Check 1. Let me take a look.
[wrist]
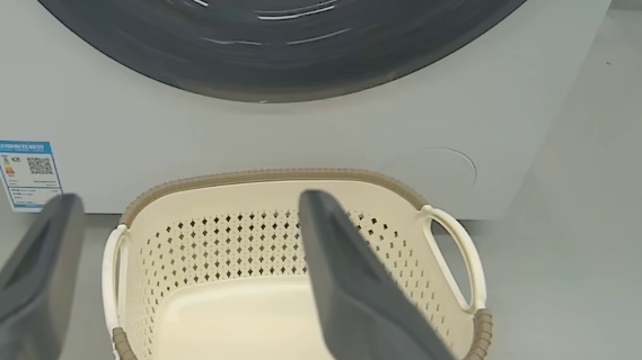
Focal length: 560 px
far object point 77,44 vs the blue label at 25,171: the blue label at 25,171
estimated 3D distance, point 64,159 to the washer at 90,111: 0.073m
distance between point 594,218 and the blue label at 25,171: 0.640m
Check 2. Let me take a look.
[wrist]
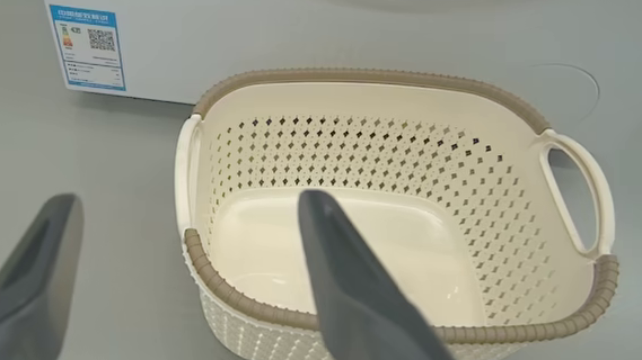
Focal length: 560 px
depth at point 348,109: 0.463m
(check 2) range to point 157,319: 0.438m
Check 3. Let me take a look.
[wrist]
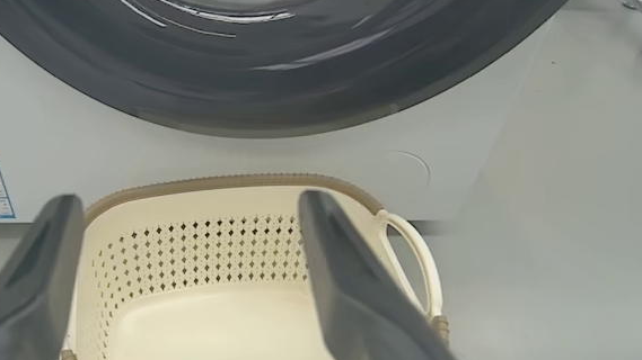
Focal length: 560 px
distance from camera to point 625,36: 1.111m
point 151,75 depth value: 0.390m
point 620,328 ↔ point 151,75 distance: 0.520m
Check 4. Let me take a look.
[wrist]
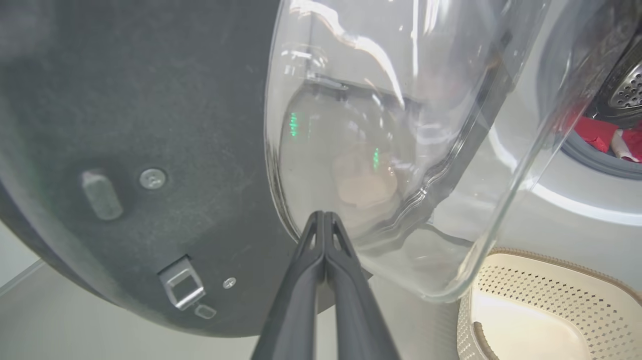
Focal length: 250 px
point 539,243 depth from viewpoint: 0.430m
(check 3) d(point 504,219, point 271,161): 0.311m
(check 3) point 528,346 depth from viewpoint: 0.594m
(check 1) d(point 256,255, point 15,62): 0.294m
